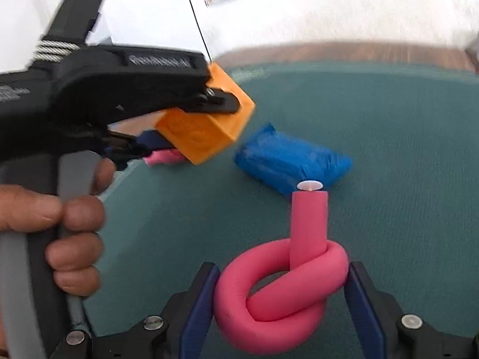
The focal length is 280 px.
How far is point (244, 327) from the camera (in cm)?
9.4
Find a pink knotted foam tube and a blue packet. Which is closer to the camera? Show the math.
Pink knotted foam tube: pixel (282, 295), depth ≈ 9.9 cm
Blue packet: pixel (291, 162), depth ≈ 21.7 cm
Depths: 9.9 < 21.7
Closer: pink knotted foam tube
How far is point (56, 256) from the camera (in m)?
0.091
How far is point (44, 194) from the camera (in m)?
0.094
